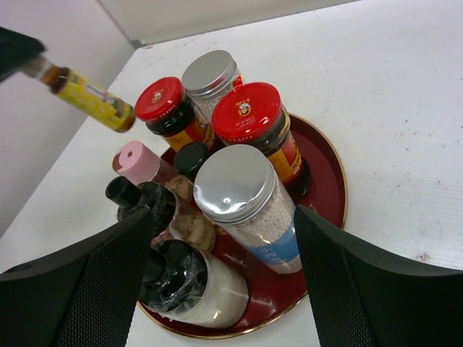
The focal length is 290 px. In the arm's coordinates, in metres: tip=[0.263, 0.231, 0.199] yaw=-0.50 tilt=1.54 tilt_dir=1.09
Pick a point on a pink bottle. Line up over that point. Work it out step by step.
Pink bottle: at (137, 160)
Where the gripper would land: (308, 296)
Offset right in the picture ≈ -0.145 m
Offset up in the picture ≈ 0.140 m
Picture right, in the arm's axes = (cos(yaw), sin(yaw)) = (cos(-0.50), sin(-0.50)) = (0.878, -0.479)
Picture up, in the arm's axes = (-sin(yaw), cos(yaw)) = (0.479, 0.878)
Move = offset right · picture right + offset up · picture up = -0.145 · (0.878, -0.479) + 0.140 · (0.479, 0.878) = (-0.060, 0.192) m
New position = tip + move = (0.263, 0.231) + (-0.060, 0.192) = (0.203, 0.423) m
Distance to move = √((-0.060)² + 0.192²) = 0.201 m
Lined up before the move (within 0.02 m)? 0.201 ≥ 0.02, so no
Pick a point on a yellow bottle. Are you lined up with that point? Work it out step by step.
Yellow bottle: at (87, 97)
Where the gripper would land: (308, 296)
Offset right in the picture ≈ -0.180 m
Offset up in the picture ≈ 0.200 m
Picture right, in the arm's axes = (cos(yaw), sin(yaw)) = (cos(-0.50), sin(-0.50)) = (0.878, -0.479)
Picture up, in the arm's axes = (-sin(yaw), cos(yaw)) = (0.479, 0.878)
Move = offset right · picture right + offset up · picture up = -0.180 · (0.878, -0.479) + 0.200 · (0.479, 0.878) = (-0.062, 0.262) m
New position = tip + move = (0.263, 0.231) + (-0.062, 0.262) = (0.201, 0.493) m
Distance to move = √((-0.062)² + 0.262²) = 0.269 m
Lined up (within 0.02 m)? 0.269 ≥ 0.02, so no
